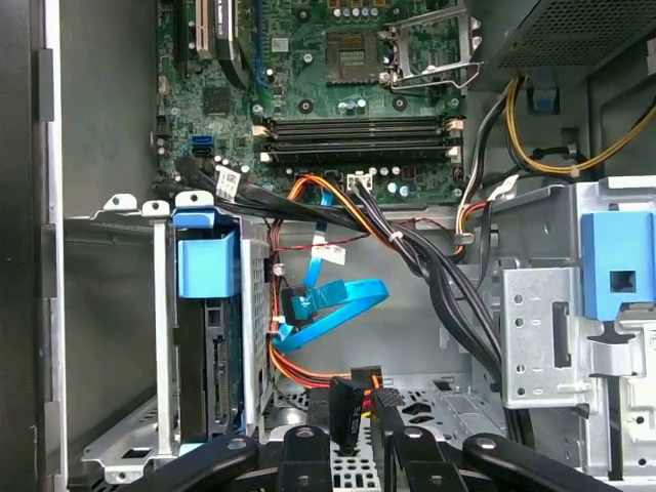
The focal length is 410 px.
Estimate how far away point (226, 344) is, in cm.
19.1
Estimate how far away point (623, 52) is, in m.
0.278
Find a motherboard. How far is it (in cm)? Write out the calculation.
Location: (279, 103)
Edges: (159, 104), (462, 104)
Apparent span = 462 − 159 = 303 px
True span ≈ 24.3 cm
Depth = focal length × true span ÷ apparent span = 410 × 24.3 ÷ 303 = 32.9 cm
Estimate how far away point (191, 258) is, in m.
0.182
